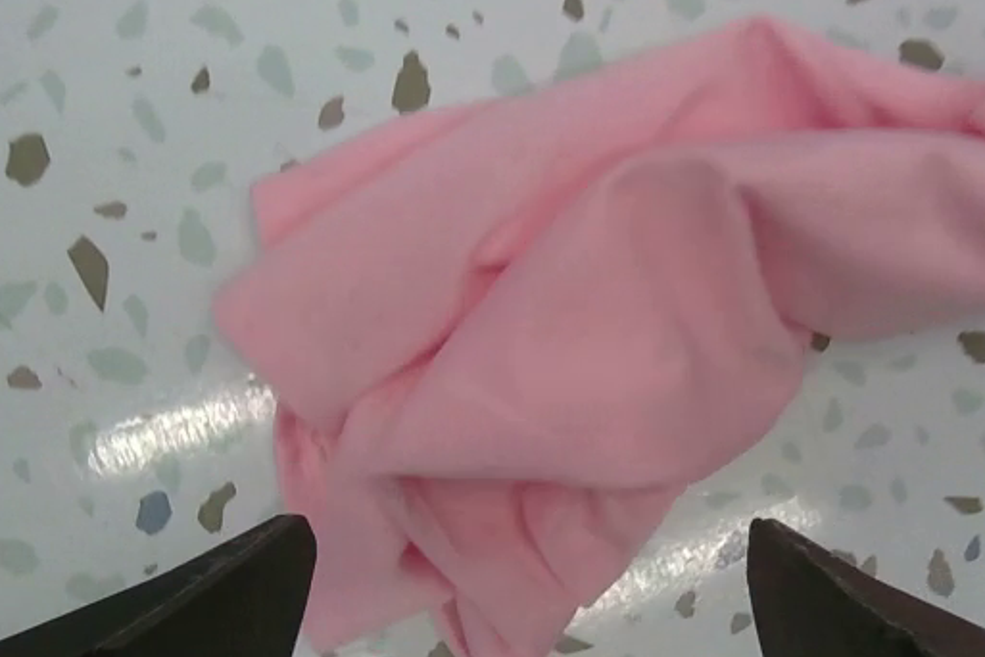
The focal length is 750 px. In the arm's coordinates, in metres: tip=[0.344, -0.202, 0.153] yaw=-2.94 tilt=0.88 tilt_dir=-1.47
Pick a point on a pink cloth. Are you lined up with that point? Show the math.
Pink cloth: at (521, 316)
Going straight down, the gripper lands at: (499, 485)
Offset right in the picture ≈ 0.005 m
Offset up in the picture ≈ 0.058 m
Picture right, in the arm's axes = (cos(yaw), sin(yaw)) = (cos(-2.94), sin(-2.94)) = (-0.980, -0.200)
Picture up, in the arm's axes = (-sin(yaw), cos(yaw)) = (0.200, -0.980)
Move = offset right · picture right + offset up · picture up = 0.005 · (-0.980, -0.200) + 0.058 · (0.200, -0.980) = (0.007, -0.058) m
Goal = tip + move = (0.344, -0.202) + (0.007, -0.058) = (0.351, -0.260) m
Distance to move = √(0.007² + (-0.058)²) = 0.058 m
Lined up (within 0.02 m)? 0.058 ≥ 0.02, so no
